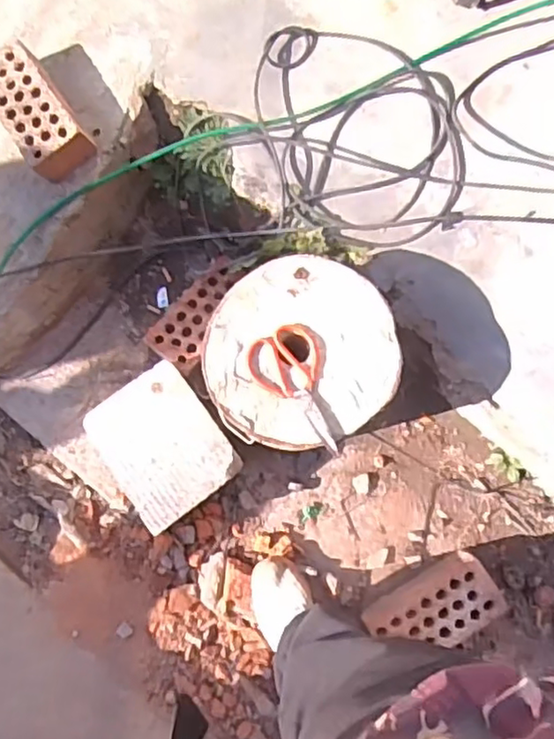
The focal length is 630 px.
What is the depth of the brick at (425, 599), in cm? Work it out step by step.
Edge pixels: (370, 632), (481, 562)
Actual span ≈ 24.1 cm
Apparent span = sqrt((481 - 370)^2 + (632 - 562)^2) = 131 px
Distance from the camera = focal length * actual span / apparent span = 630 * 24.1 / 131 = 115.9 cm
